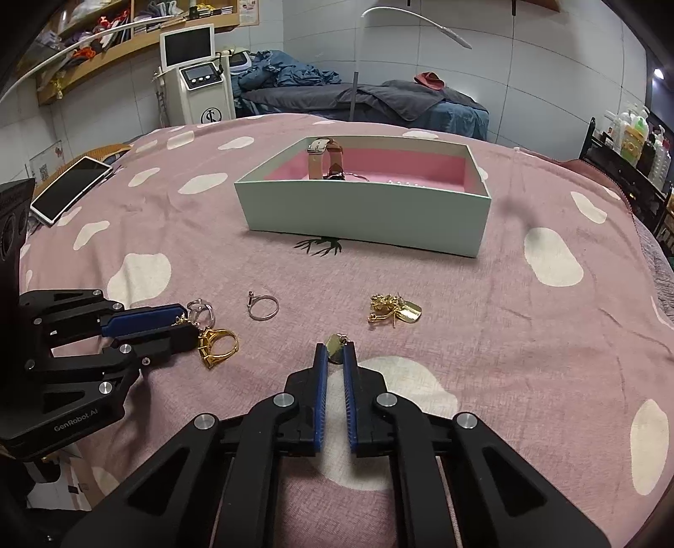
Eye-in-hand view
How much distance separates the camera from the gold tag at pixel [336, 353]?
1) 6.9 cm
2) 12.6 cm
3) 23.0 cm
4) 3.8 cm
2)
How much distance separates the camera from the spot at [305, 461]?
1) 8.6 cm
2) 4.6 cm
1)
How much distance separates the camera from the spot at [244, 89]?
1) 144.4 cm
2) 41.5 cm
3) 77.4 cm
1)
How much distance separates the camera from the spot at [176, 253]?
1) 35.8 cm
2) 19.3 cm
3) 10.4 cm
2)
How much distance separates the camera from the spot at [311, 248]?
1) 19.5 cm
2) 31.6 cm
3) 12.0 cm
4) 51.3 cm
1)
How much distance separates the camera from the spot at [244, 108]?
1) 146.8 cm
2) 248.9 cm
1)
